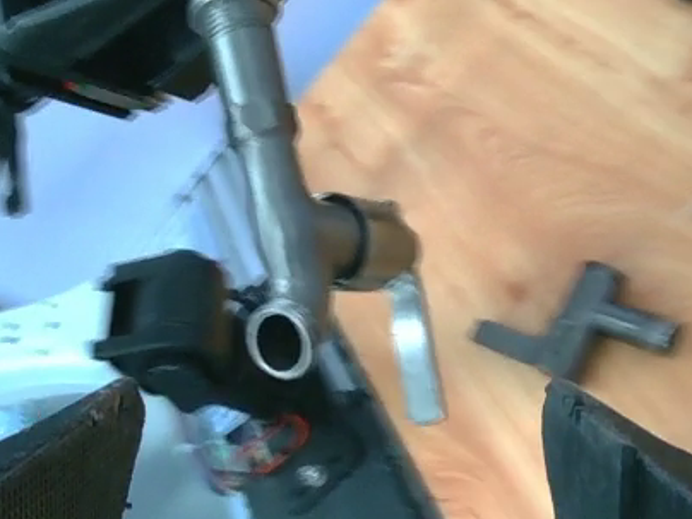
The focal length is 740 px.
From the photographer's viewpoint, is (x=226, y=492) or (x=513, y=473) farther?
(x=226, y=492)

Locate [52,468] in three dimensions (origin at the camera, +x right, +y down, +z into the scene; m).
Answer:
(-0.043, 0.031, 0.108)

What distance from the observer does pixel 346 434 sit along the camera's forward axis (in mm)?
478

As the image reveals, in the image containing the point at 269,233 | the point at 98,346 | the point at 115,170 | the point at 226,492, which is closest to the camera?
the point at 269,233

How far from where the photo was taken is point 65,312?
1.507ft

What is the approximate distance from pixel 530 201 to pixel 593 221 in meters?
0.050

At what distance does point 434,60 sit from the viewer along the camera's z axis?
58.8cm

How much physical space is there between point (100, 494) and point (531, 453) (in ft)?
1.002

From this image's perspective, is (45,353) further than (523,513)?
Yes

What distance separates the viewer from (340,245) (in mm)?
204

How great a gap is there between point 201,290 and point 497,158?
0.214 metres

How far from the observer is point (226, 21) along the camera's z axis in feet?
0.671

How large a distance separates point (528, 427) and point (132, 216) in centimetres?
51.9

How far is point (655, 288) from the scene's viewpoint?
38.0cm

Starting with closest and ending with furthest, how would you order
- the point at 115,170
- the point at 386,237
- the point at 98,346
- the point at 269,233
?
the point at 269,233 → the point at 386,237 → the point at 98,346 → the point at 115,170

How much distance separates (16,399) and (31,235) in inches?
12.23

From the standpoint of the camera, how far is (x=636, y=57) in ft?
1.478

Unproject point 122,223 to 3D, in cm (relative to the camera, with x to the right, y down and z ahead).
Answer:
(-23.3, -3.7, 78.2)

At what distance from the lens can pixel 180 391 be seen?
1.502ft

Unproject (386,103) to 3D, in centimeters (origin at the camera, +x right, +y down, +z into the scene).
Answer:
(3.4, -12.6, 61.0)

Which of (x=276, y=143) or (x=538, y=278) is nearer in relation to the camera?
(x=276, y=143)

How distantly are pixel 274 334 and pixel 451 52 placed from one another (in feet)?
1.447

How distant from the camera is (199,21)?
0.209 m
